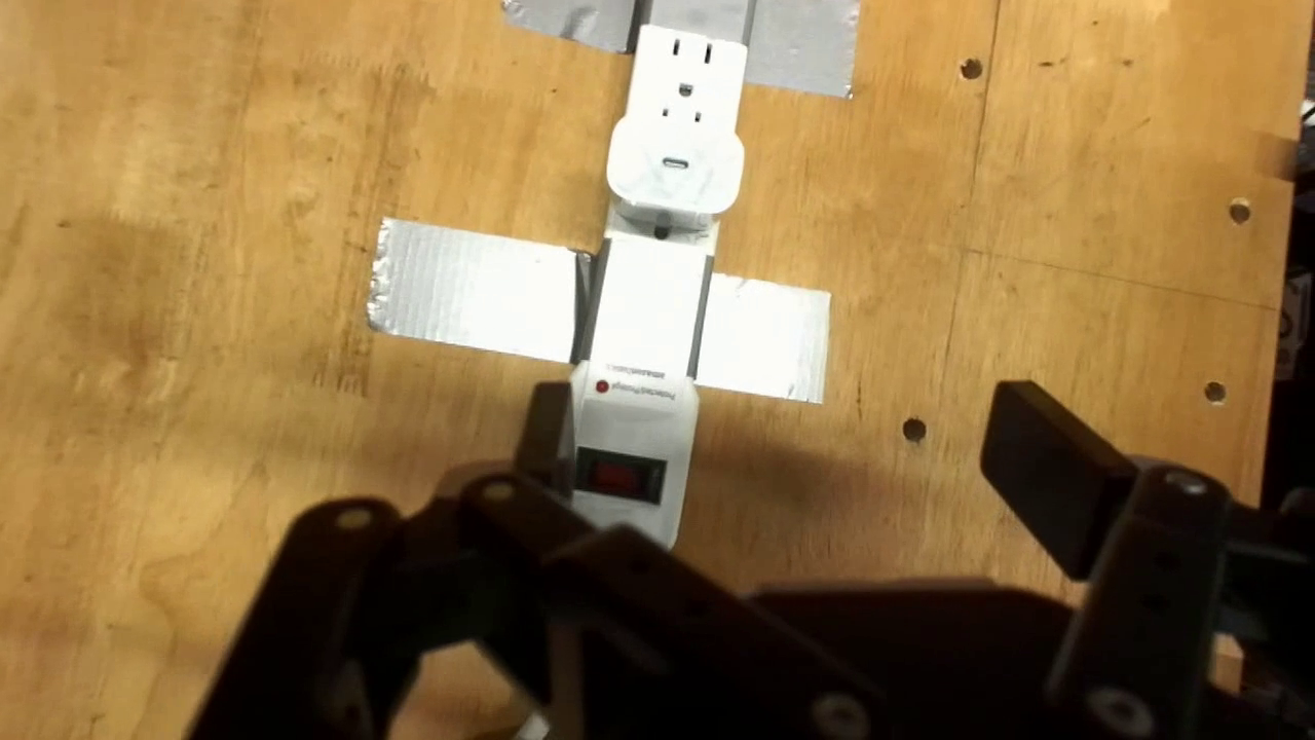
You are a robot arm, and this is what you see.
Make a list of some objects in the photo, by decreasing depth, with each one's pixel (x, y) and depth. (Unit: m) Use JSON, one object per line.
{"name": "silver duct tape strip", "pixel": [486, 292], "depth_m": 0.314}
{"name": "silver duct tape strip", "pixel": [646, 311], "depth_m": 0.289}
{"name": "white power strip", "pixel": [676, 158], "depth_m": 0.245}

